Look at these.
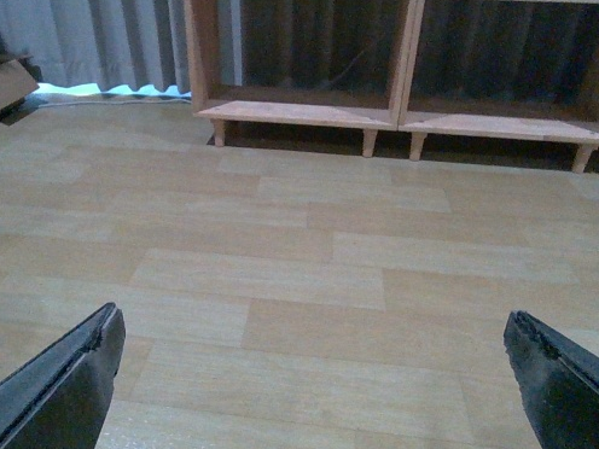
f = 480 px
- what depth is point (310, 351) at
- About 784 millimeters.
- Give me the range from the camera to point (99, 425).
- About 90 millimeters.
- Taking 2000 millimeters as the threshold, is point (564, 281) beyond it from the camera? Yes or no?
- No.
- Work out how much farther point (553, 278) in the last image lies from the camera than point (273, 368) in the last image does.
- About 232 millimeters.
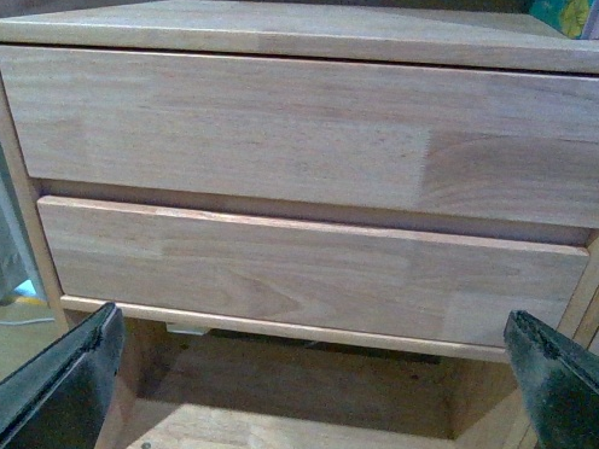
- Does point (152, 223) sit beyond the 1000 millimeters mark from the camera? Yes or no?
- No.
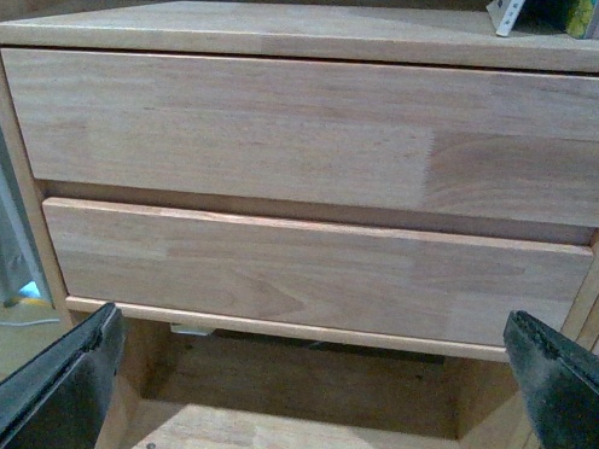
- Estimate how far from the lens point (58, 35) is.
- About 398 millimeters.
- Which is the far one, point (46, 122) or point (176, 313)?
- Point (176, 313).
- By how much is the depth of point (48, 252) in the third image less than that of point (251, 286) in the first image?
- 386 millimeters.
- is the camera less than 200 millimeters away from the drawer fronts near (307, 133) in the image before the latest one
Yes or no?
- No.
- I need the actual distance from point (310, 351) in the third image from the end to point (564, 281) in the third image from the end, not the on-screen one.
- About 542 millimeters.
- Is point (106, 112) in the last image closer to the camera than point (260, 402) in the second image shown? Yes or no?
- Yes.
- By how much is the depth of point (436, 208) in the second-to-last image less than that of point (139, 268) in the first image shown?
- 495 millimeters.
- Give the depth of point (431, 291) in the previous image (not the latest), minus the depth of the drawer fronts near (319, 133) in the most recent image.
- 73 millimeters.
